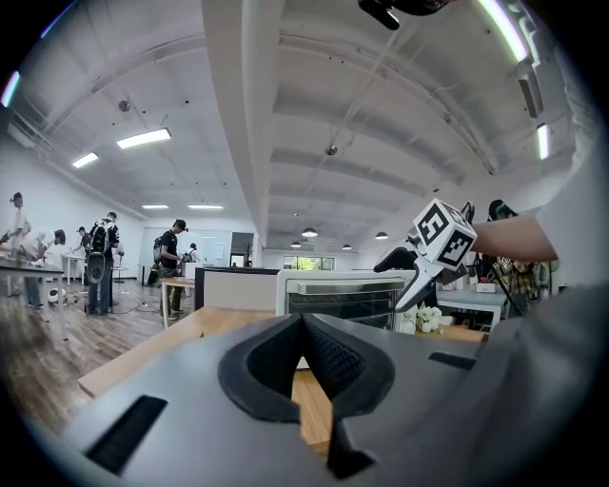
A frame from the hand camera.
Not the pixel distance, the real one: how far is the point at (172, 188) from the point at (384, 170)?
Estimated: 6.46 meters.
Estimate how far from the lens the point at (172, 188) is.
Around 3.66 meters.
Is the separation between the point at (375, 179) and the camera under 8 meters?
yes
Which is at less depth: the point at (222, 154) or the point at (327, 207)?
The point at (222, 154) is nearer the lens.
